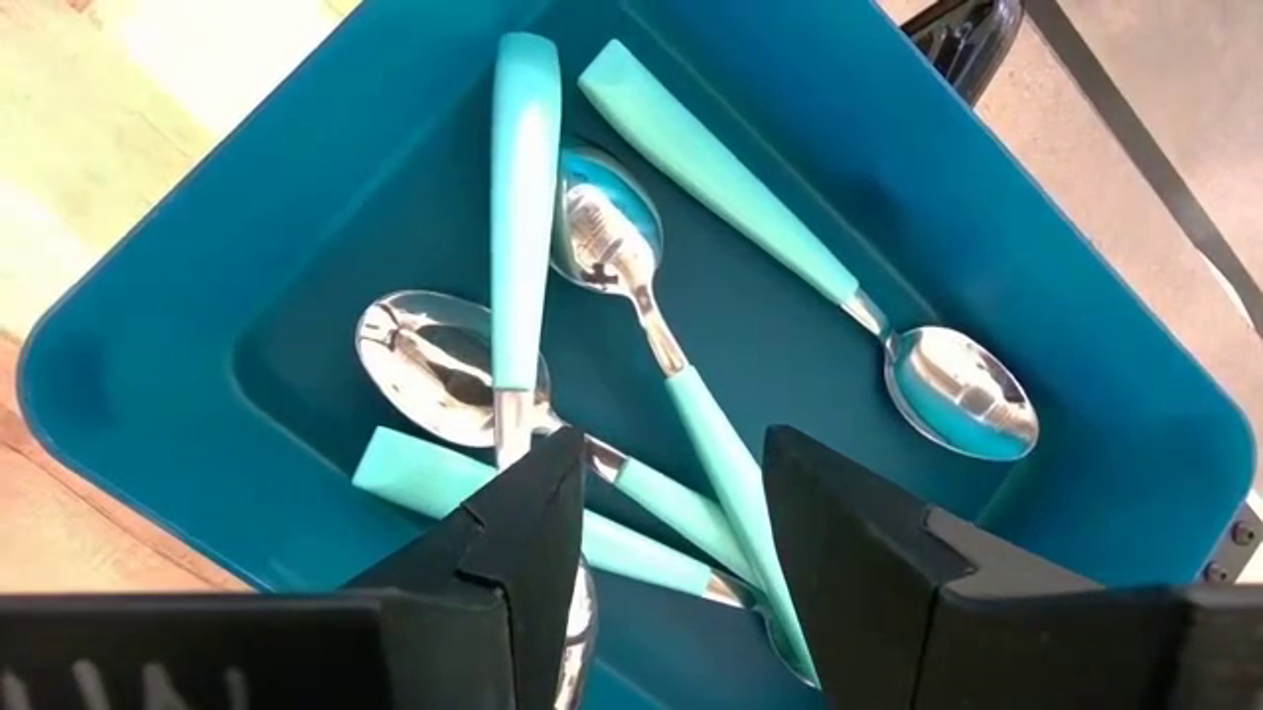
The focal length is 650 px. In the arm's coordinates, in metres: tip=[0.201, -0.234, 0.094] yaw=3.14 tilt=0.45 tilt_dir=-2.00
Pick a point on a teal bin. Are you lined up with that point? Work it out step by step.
Teal bin: at (204, 401)
Where the gripper would land: (601, 424)
Offset right in the image ≈ -0.109 m
Offset up in the image ≈ 0.008 m
Image right, in the arm's axes = (cos(yaw), sin(yaw)) = (cos(3.14), sin(3.14)) = (-1.000, 0.002)
Image up, in the arm's axes = (-sin(yaw), cos(yaw)) = (-0.002, -1.000)
Move = offset right * image right + offset up * image up = -0.109 * (-1.000, 0.002) + 0.008 * (-0.002, -1.000) = (0.109, -0.008) m
Target = tip + move = (0.201, -0.234) + (0.109, -0.008) = (0.310, -0.242) m
Distance to move = sqrt(0.109^2 + (-0.008)^2) = 0.109 m
Lined up (within 0.02 m)? 0.109 >= 0.02, so no
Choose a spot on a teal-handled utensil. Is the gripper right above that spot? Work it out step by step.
Teal-handled utensil: at (958, 395)
Where the gripper would land: (601, 424)
Offset right in the image ≈ 0.120 m
Offset up in the image ≈ 0.009 m
Image right, in the arm's axes = (cos(yaw), sin(yaw)) = (cos(3.14), sin(3.14)) = (-1.000, 0.002)
Image up, in the arm's axes = (-sin(yaw), cos(yaw)) = (-0.002, -1.000)
Move = offset right * image right + offset up * image up = 0.120 * (-1.000, 0.002) + 0.009 * (-0.002, -1.000) = (-0.120, -0.009) m
Target = tip + move = (0.201, -0.234) + (-0.120, -0.009) = (0.081, -0.243) m
Distance to move = sqrt((-0.120)^2 + (-0.009)^2) = 0.120 m
Lined up (within 0.02 m)? 0.120 >= 0.02, so no
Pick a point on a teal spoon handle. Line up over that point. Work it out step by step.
Teal spoon handle: at (409, 472)
Where the gripper would land: (601, 424)
Offset right in the image ≈ -0.056 m
Offset up in the image ≈ -0.012 m
Image right, in the arm's axes = (cos(yaw), sin(yaw)) = (cos(3.14), sin(3.14)) = (-1.000, 0.002)
Image up, in the arm's axes = (-sin(yaw), cos(yaw)) = (-0.002, -1.000)
Move = offset right * image right + offset up * image up = -0.056 * (-1.000, 0.002) + (-0.012) * (-0.002, -1.000) = (0.056, 0.012) m
Target = tip + move = (0.201, -0.234) + (0.056, 0.012) = (0.257, -0.222) m
Distance to move = sqrt(0.056^2 + 0.012^2) = 0.057 m
Lined up already (within 0.02 m)? 0.057 >= 0.02, so no
